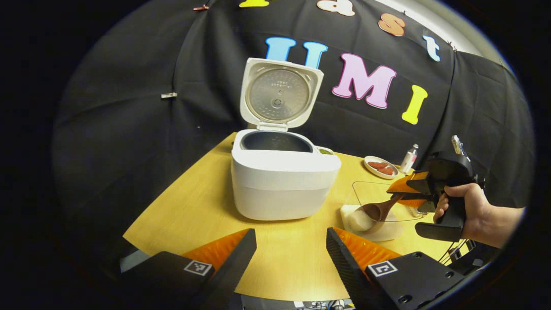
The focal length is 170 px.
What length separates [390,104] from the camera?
761 millimetres

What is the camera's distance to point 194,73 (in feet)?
2.496

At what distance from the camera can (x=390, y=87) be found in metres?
0.716

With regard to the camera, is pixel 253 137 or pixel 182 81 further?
pixel 182 81

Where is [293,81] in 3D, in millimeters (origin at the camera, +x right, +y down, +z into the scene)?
(53, -264, 466)

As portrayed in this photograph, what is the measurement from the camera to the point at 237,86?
83.0 centimetres

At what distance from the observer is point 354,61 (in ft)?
2.267

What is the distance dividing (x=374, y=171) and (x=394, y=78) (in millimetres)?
673

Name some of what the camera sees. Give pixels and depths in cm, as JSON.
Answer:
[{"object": "table", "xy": [288, 255], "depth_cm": 28.8}, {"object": "rice cooker", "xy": [283, 181], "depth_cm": 30.2}]

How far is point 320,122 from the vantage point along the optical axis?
0.880m

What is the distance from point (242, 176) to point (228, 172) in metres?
0.286

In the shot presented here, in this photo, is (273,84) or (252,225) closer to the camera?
(252,225)

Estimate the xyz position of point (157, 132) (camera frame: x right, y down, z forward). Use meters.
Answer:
(-0.686, -0.147, 0.745)

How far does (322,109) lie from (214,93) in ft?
2.076

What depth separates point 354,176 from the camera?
0.652 meters

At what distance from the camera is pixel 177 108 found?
2.686ft

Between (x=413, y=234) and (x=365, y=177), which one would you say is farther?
(x=365, y=177)

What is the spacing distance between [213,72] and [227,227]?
0.898 meters
